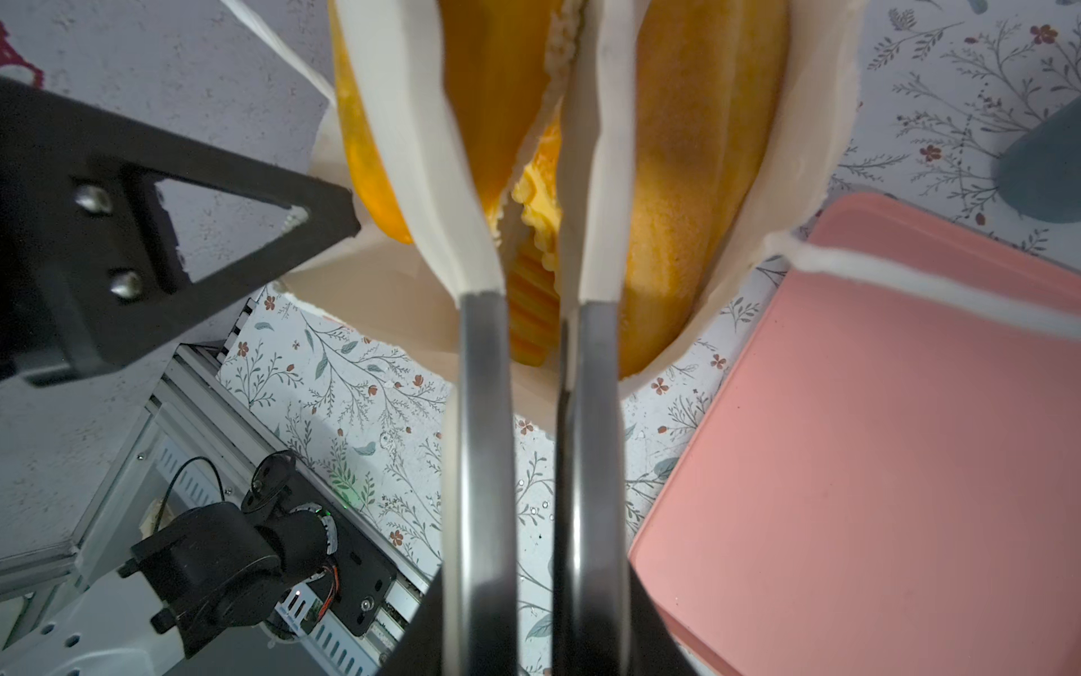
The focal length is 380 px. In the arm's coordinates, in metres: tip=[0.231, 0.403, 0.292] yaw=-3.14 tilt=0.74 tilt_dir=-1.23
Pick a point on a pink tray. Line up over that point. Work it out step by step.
Pink tray: at (861, 533)
Where the gripper would land: (616, 453)
Offset right in the picture ≈ 0.183 m
Offset up in the picture ≈ -0.052 m
Picture right, in the arm's axes = (cos(yaw), sin(yaw)) = (cos(-3.14), sin(-3.14)) = (-1.000, -0.002)
Picture up, in the arm's axes = (-sin(yaw), cos(yaw)) = (0.002, -1.000)
Move = offset right * picture right + offset up * picture up = 0.183 * (-1.000, -0.002) + (-0.052) * (0.002, -1.000) = (-0.183, 0.052) m
Goal = tip + move = (0.231, 0.403) + (-0.183, 0.052) = (0.048, 0.455) m
Distance to move = sqrt((-0.183)^2 + 0.052^2) = 0.190 m
Lined up to begin with (within 0.02 m)? 0.190 >= 0.02, so no
